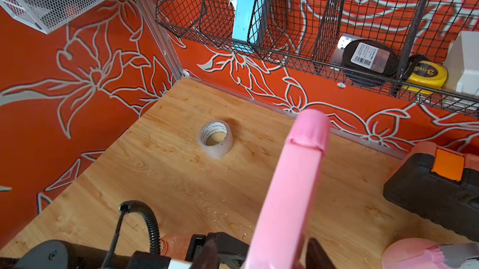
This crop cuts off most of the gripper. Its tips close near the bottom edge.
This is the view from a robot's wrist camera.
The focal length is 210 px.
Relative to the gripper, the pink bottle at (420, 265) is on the right.
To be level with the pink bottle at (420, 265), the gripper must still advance 0.118 metres.
